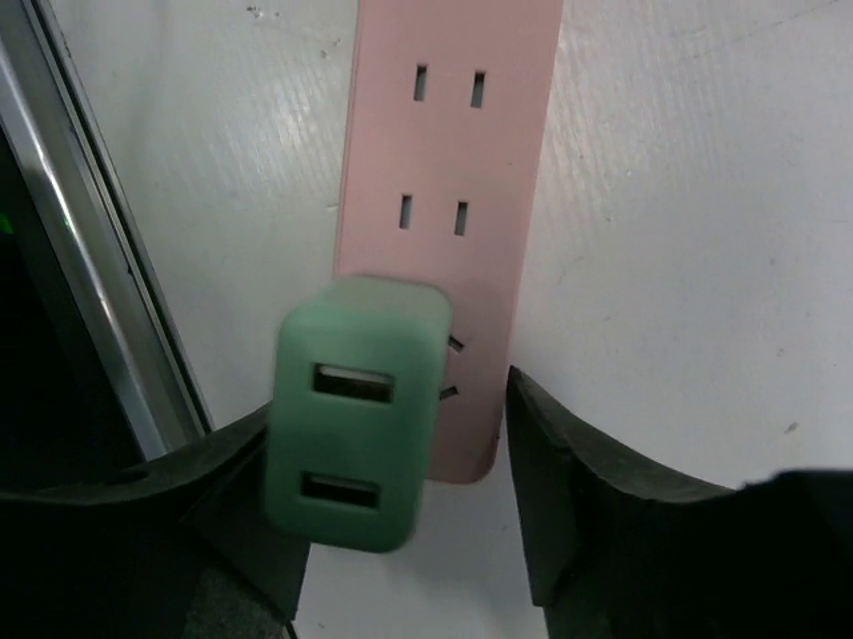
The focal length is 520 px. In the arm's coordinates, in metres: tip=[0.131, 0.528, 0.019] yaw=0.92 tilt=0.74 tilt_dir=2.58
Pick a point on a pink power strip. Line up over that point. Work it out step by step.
Pink power strip: at (451, 73)
Spot straight below the gripper: (418, 381)
Gap right in the image ≈ 0.010 m
Gap up in the image ≈ 0.076 m
Image right, in the arm's axes = (cos(yaw), sin(yaw)) = (cos(0.92), sin(0.92)) = (0.606, 0.796)
Image up, in the arm's axes = (-sin(yaw), cos(yaw)) = (-0.796, 0.606)
Move = gap right · image right + gap up · image up = 0.010 · (0.606, 0.796) + 0.076 · (-0.796, 0.606) = (-0.054, 0.054) m
New position = tip + move = (0.131, 0.528) + (-0.054, 0.054) = (0.077, 0.582) m
Distance to move = √((-0.054)² + 0.054²) = 0.076 m
Already lined up (within 0.02 m)? 0.076 ≥ 0.02, so no
